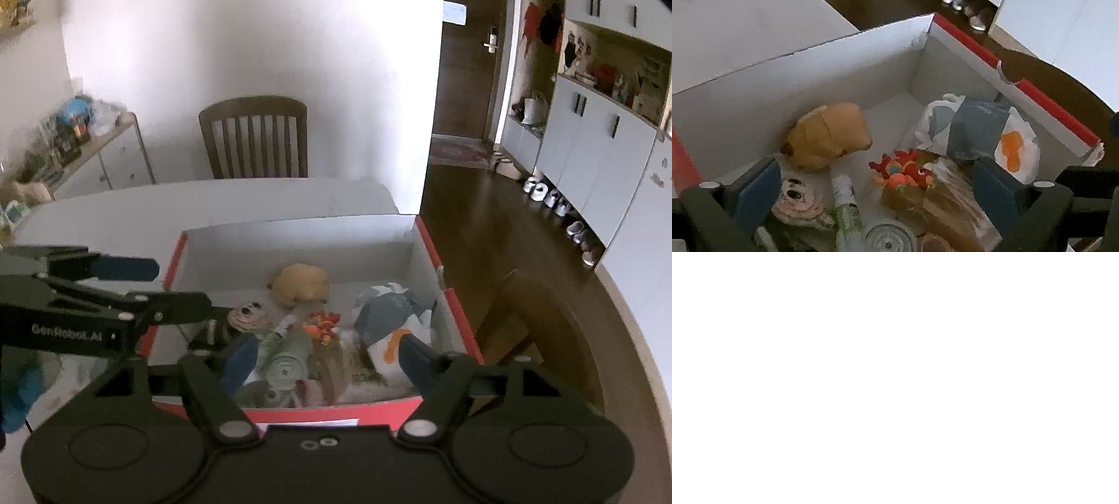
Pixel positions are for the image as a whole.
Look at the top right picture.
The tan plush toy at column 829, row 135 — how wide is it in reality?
47mm
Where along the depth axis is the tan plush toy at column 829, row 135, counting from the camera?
313mm
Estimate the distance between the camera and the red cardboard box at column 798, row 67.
304mm
